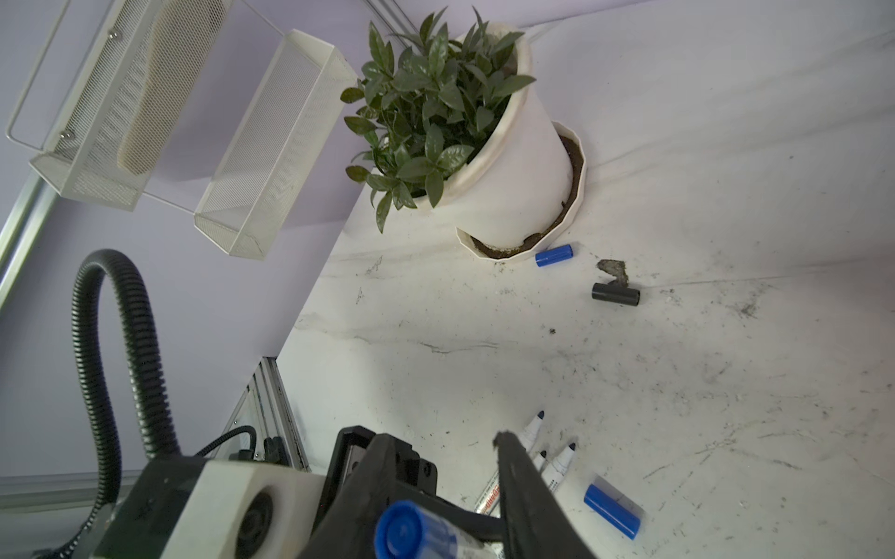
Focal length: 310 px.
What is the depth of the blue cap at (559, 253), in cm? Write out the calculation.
Real size ≈ 3.5 cm
Edges: (536, 261), (572, 250)
Size in the image = √((572 - 536)² + (261 - 250)²) = 38 px
Depth = focal length · real size / size in the image = 310 · 3.5 / 38 = 28.6 cm
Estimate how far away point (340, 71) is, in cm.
46.7
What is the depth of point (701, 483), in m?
0.202
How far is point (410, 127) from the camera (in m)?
0.254
